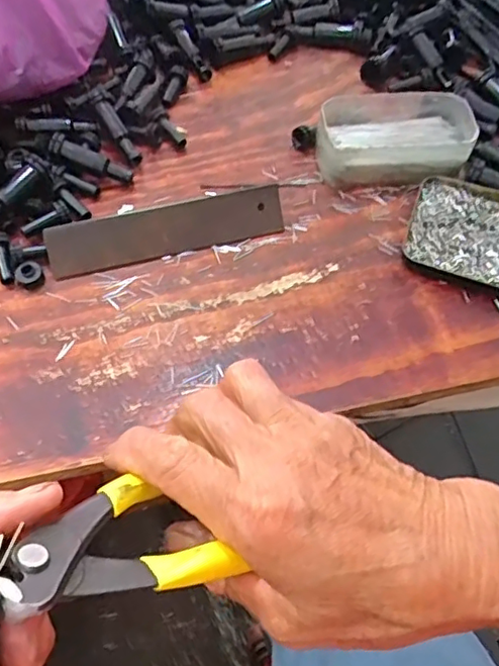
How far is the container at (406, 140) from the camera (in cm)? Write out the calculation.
Edges: (316, 143), (479, 134)
Physical size ≈ 13.4 cm
Apparent size = √((479 - 316)² + (143 - 134)²) = 163 px
Focal length ≈ 610 px
Depth = focal length × physical size / apparent size = 610 × 13.4 / 163 = 50.1 cm
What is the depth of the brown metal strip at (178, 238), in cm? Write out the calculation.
Edges: (48, 255), (280, 206)
Physical size ≈ 17.5 cm
Apparent size = √((280 - 48)² + (255 - 206)²) = 237 px
Depth = focal length × physical size / apparent size = 610 × 17.5 / 237 = 45.0 cm
